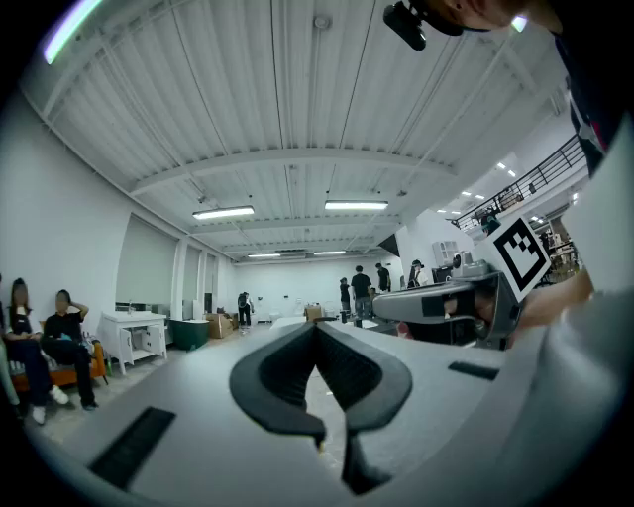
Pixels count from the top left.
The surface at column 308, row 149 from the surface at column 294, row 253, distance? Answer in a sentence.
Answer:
It comes to 12.5 feet.
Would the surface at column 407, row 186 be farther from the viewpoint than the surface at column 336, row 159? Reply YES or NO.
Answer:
YES.
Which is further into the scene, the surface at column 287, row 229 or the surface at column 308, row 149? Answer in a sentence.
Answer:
The surface at column 287, row 229, it's more distant.
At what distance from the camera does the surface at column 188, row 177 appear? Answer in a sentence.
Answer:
I'd estimate 4.9 feet.
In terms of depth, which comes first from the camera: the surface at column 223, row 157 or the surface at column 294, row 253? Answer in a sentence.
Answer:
It looks like the surface at column 223, row 157 is nearer.
